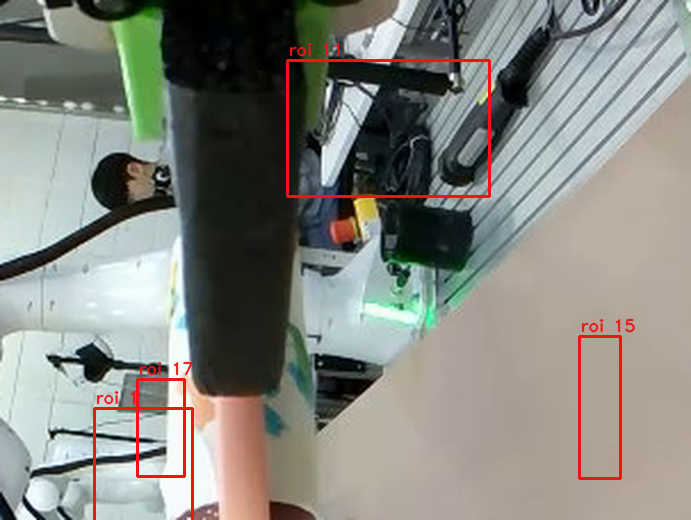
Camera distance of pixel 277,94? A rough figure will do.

4 in

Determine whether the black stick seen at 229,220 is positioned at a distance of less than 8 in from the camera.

yes

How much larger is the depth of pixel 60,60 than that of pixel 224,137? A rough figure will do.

162 in

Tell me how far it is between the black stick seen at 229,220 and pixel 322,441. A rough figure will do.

38 in

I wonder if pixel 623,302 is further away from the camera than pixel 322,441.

no

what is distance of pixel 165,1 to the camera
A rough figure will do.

4 in

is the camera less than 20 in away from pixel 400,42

no

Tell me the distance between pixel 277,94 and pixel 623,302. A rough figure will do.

13 in

